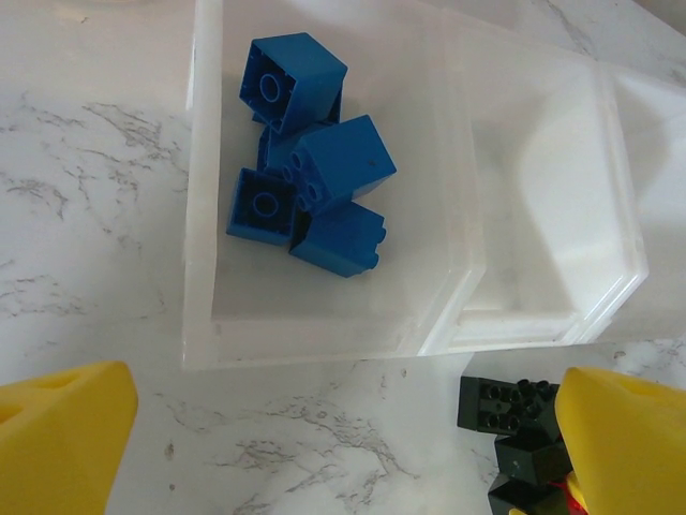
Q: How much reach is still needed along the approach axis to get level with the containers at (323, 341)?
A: 85 millimetres
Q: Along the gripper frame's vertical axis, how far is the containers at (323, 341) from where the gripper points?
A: 61 millimetres down
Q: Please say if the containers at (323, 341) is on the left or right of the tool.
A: left
